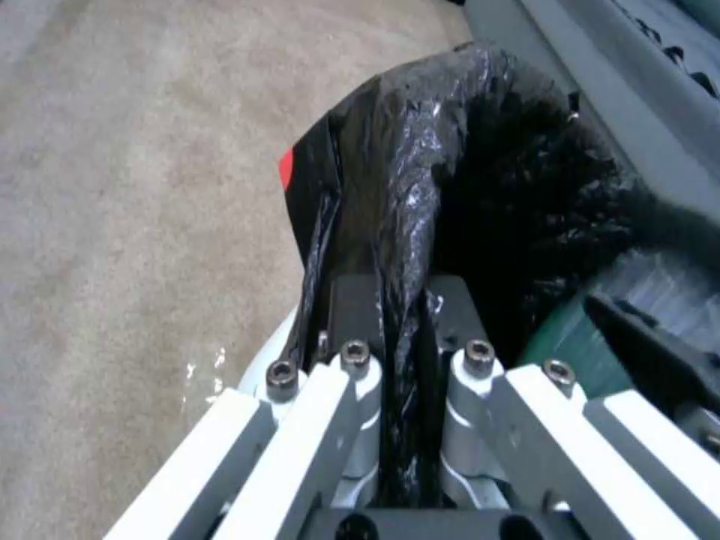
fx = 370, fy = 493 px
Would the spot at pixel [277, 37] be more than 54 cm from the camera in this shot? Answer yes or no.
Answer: Yes.
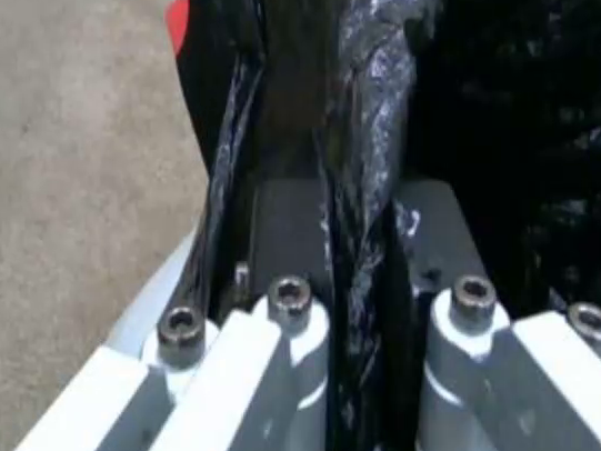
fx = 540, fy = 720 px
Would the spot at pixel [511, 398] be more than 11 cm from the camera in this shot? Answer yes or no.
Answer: No.
